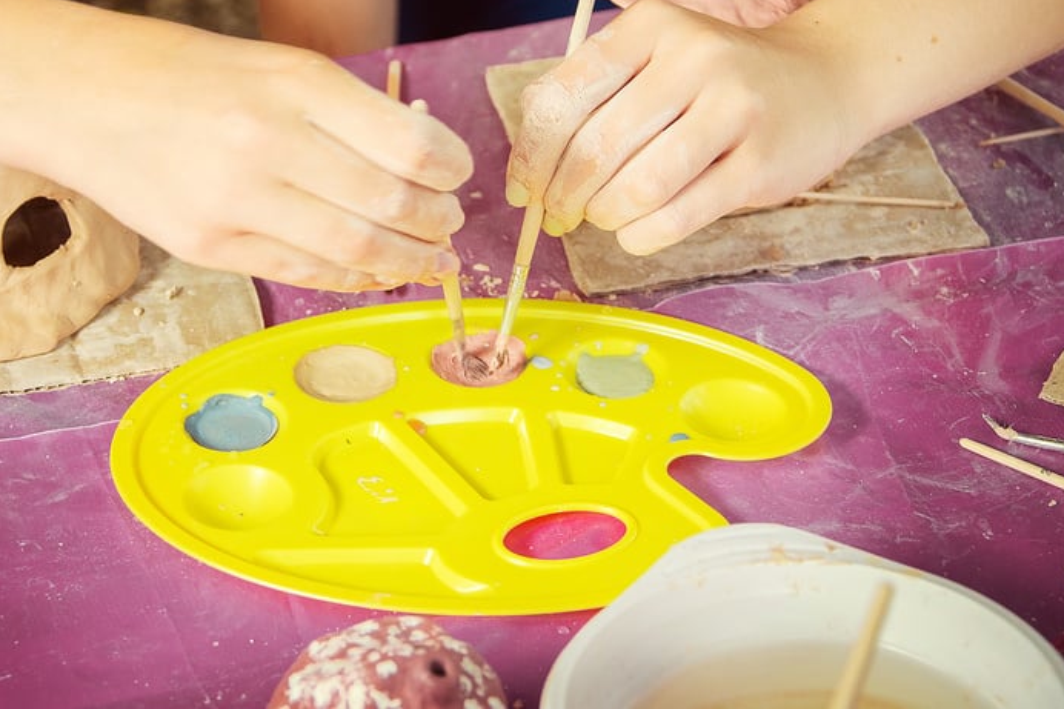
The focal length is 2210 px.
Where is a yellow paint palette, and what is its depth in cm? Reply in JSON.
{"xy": [455, 454], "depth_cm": 69.7}
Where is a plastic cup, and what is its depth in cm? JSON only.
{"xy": [800, 635], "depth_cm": 59.6}
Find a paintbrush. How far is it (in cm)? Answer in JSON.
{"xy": [571, 45], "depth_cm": 69.2}
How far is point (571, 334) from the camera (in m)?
0.741
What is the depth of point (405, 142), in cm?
64.0
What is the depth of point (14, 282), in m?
0.721
